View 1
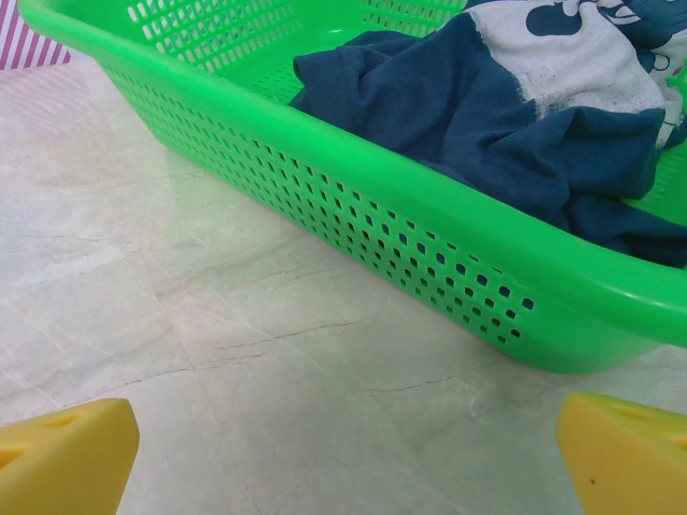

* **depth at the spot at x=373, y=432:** 16 centimetres.
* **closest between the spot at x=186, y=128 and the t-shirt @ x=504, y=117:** The t-shirt @ x=504, y=117.
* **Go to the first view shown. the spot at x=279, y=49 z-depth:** 34 centimetres.
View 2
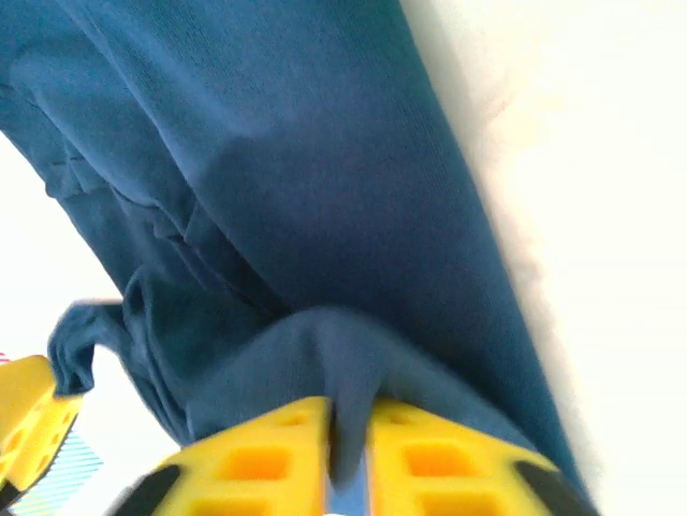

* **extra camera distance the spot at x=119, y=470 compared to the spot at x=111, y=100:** 47 centimetres.
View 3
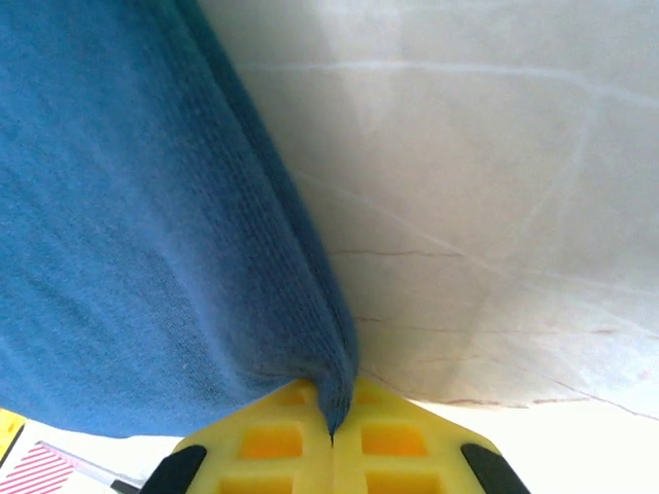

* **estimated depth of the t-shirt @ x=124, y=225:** 7 centimetres.
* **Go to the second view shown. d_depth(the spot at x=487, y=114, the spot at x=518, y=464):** 4 centimetres.
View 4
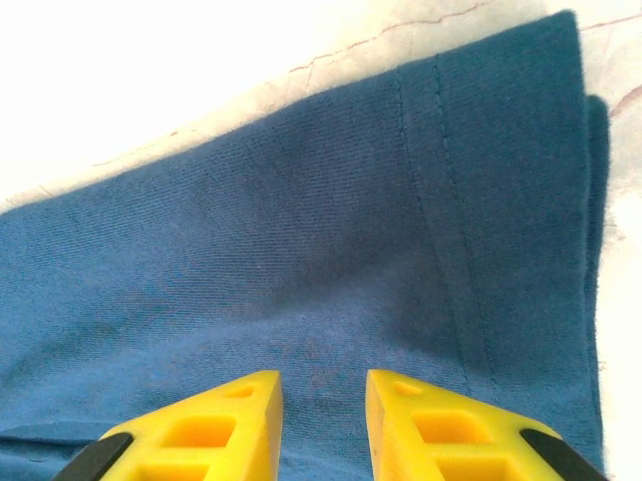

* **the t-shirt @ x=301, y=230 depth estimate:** 9 centimetres.
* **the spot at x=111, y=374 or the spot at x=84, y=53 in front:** The spot at x=84, y=53.
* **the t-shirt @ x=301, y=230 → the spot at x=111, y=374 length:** 11 centimetres.
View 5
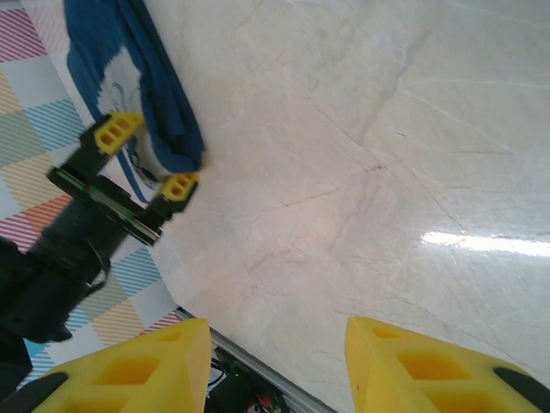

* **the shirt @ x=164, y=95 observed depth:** 29 centimetres.
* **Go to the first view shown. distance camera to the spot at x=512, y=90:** 18 centimetres.
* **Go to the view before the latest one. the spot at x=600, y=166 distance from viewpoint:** 7 centimetres.
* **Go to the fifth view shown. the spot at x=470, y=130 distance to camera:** 14 centimetres.
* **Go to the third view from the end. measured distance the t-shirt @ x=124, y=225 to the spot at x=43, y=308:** 5 centimetres.
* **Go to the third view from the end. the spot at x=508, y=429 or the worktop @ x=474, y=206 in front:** The worktop @ x=474, y=206.
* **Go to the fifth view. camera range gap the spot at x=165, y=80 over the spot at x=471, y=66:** 16 centimetres.
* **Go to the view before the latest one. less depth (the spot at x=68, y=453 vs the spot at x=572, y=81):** The spot at x=572, y=81.
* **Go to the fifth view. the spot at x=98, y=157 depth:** 27 centimetres.
